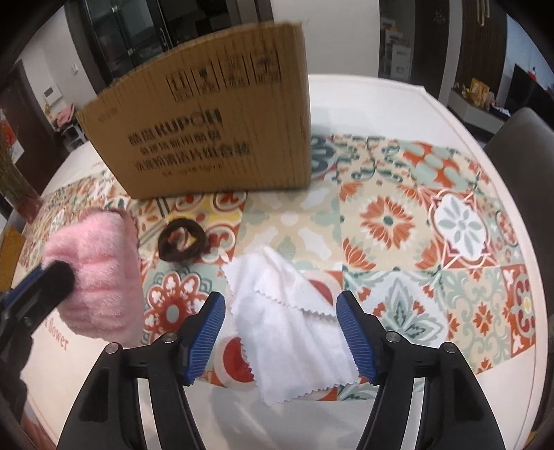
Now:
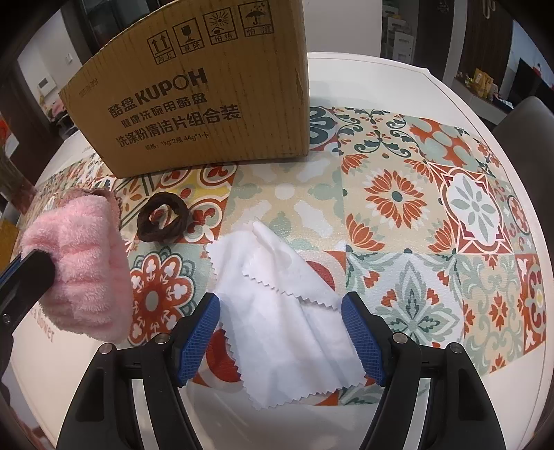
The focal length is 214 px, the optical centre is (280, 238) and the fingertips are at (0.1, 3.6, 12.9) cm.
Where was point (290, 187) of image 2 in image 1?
[294, 214]
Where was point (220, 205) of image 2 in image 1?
[233, 230]
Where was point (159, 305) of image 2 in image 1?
[180, 318]
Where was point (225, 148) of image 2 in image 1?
[236, 178]
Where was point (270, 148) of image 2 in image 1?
[277, 179]
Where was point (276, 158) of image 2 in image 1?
[281, 188]
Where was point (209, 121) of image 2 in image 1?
[223, 155]
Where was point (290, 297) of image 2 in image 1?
[294, 309]
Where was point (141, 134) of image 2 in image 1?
[158, 161]
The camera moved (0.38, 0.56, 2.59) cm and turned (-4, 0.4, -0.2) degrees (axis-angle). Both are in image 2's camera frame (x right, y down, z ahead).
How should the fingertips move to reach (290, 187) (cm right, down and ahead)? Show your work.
Match in image 1: (294, 214)
Lens distortion: too large to triangulate
Depth by eye ≈ 16.8 cm
Right of the camera = (x − centre x) × depth ÷ focal length = (290 − 280) × 16.8 ÷ 214 = 0.8 cm
Down from the camera = (y − centre y) × depth ÷ focal length = (187 − 238) × 16.8 ÷ 214 = -4.0 cm
Offset = (right, down, depth) − fingertips = (0.8, -4.0, 16.8) − (0.1, 3.6, 12.9) = (0.7, -7.6, 3.9) cm
Between the fingers? no
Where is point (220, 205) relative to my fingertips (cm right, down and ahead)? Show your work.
Match in image 1: (233, 230)
Lens distortion: too large to triangulate
Depth by eye ≈ 16.8 cm
Right of the camera ≈ -4.9 cm
Down from the camera ≈ -2.7 cm
Offset = (right, down, depth) − fingertips = (-4.9, -2.7, 16.8) − (0.1, 3.6, 12.9) = (-5.0, -6.3, 3.9) cm
Between the fingers? no
